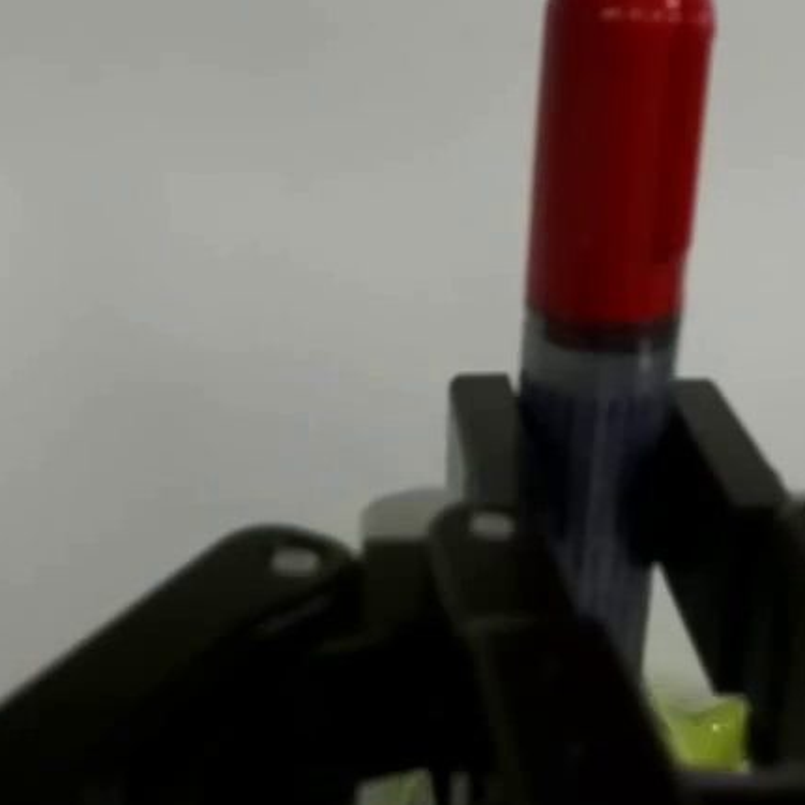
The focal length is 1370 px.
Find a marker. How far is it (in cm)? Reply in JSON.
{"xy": [626, 60], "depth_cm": 14.0}
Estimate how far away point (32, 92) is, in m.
0.327
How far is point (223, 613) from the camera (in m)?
0.113
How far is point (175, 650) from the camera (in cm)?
10.8
